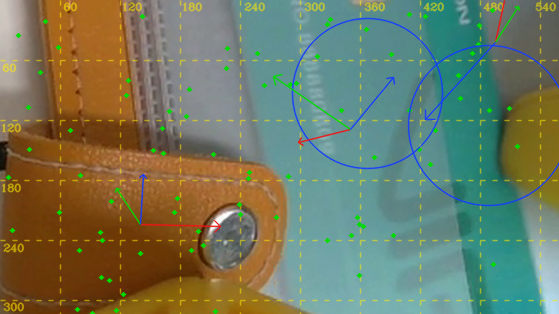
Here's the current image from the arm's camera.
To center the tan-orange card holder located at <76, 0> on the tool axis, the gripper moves 18 mm to the left and 39 mm up.
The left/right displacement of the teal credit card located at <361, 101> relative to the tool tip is 27 mm to the right.
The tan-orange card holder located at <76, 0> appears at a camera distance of 94 mm.
